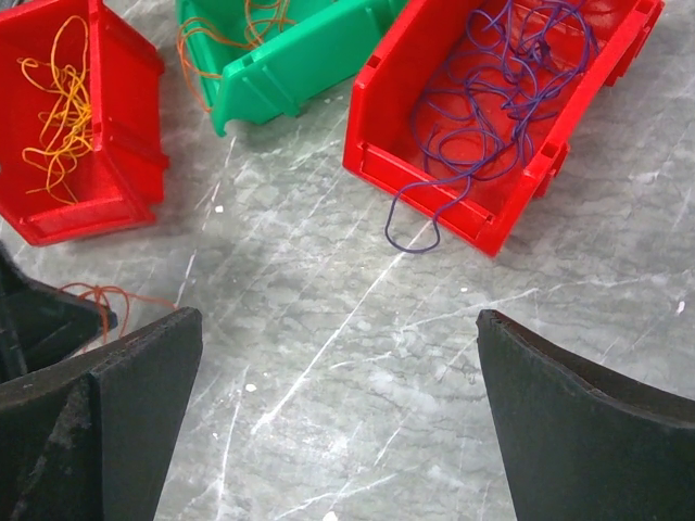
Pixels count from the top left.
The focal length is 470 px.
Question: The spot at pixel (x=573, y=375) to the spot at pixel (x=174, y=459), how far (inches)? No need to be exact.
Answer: Roughly 14 in.

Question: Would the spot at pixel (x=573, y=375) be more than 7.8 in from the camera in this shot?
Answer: No.

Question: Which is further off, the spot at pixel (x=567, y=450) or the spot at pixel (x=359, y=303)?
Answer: The spot at pixel (x=359, y=303).

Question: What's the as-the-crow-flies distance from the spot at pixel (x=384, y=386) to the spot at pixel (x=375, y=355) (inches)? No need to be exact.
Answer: Roughly 1 in.

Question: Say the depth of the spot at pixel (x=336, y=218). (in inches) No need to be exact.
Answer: Roughly 14 in.

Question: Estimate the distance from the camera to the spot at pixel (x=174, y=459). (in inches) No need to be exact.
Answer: Roughly 14 in.

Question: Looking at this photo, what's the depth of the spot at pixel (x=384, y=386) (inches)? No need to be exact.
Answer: Roughly 13 in.

